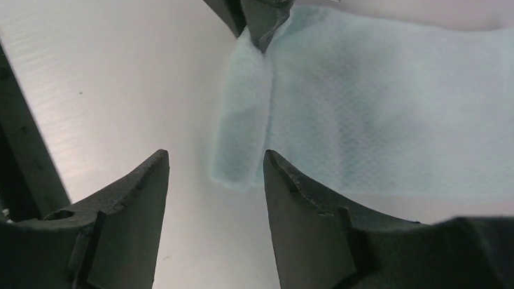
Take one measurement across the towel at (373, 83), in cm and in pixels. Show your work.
Physical size ≈ 12.2 cm
Endpoints: (360, 194), (381, 19)
Size in pixels = √((381 − 360)² + (194 − 19)²) = 176 px
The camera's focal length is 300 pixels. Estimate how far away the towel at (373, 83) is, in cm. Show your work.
Distance from the camera = focal length × physical size / size in pixels = 300 × 12.2 / 176 = 20.8 cm
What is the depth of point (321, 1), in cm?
20.4
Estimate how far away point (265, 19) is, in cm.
13.7
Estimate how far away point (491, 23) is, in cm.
22.1
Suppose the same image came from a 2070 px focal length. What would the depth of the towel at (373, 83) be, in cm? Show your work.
Distance from the camera = focal length × physical size / size in pixels = 2070 × 12.2 / 176 = 143.5 cm
